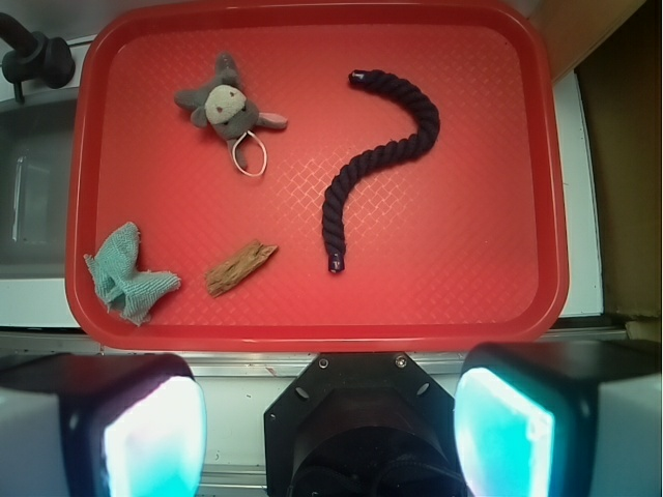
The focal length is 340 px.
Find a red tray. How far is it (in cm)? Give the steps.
Location: (310, 317)
Opposite edges: (71, 176), (560, 176)
Span in the image = 560 - 71 = 489 px
Actual span: about 40.9 cm
Depth = focal length * actual span / span in the image = 340 * 40.9 / 489 = 28.4 cm
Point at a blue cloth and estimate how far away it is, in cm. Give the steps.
Location: (126, 274)
Opposite edges: (102, 244), (154, 305)
Span in the image = sqrt((154 - 102)^2 + (305 - 244)^2) = 80 px
Actual span: about 6.7 cm
Depth = focal length * actual span / span in the image = 340 * 6.7 / 80 = 28.5 cm
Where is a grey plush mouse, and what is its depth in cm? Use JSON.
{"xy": [224, 105], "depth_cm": 26.9}
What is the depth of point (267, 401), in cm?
27.6
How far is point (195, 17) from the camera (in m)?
0.290
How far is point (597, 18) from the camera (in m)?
0.219
